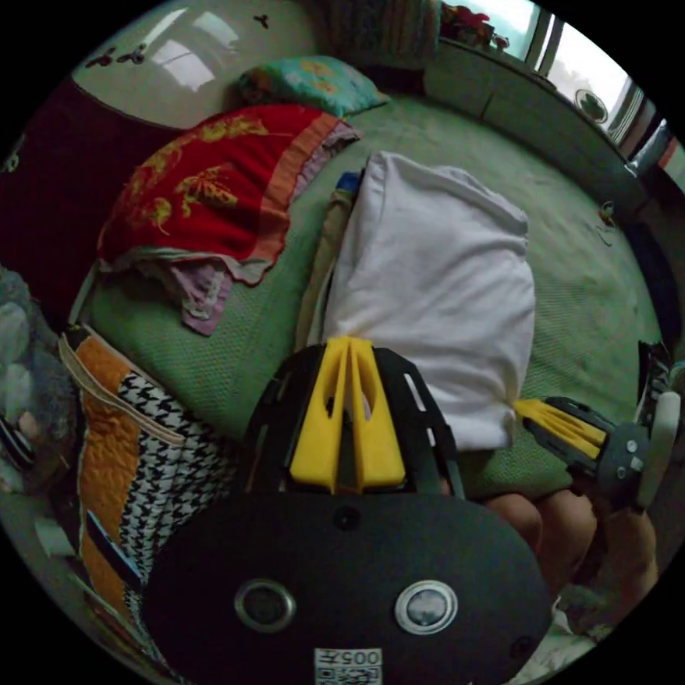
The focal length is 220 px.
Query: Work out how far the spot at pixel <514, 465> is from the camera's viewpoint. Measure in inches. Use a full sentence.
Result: In this image, the depth of the spot at pixel <514, 465> is roughly 11.2 in.
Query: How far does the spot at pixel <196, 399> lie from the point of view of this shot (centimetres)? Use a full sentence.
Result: The z-distance from the camera to the spot at pixel <196, 399> is 30.0 cm.
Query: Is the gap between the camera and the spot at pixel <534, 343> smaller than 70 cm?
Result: yep
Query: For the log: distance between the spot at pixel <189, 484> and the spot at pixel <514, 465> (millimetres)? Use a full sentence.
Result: Measured point to point, the spot at pixel <189, 484> and the spot at pixel <514, 465> are 627 mm apart.
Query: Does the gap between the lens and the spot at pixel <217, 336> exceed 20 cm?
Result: yep
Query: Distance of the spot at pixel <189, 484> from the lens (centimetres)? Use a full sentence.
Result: The estimated depth of the spot at pixel <189, 484> from the camera is 31.7 cm.
